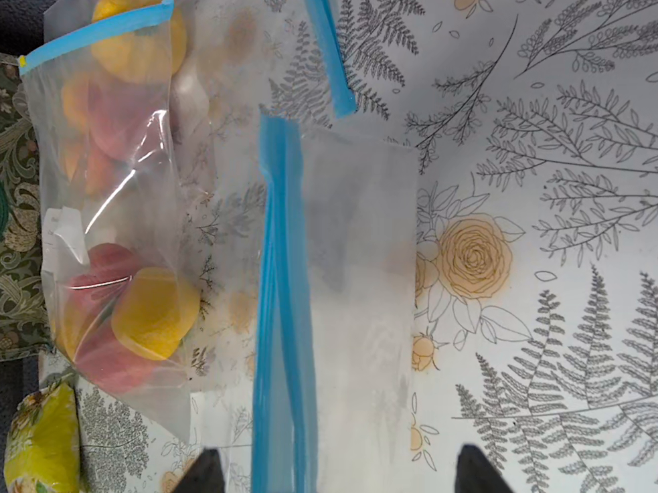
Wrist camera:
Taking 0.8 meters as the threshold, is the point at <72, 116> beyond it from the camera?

No

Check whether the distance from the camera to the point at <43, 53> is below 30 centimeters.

No

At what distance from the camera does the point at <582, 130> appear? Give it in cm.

19.8 centimeters

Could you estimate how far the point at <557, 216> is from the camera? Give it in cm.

20.5 centimeters

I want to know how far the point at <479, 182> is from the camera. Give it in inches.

9.0 inches

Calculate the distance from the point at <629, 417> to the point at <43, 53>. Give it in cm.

48.5 centimeters

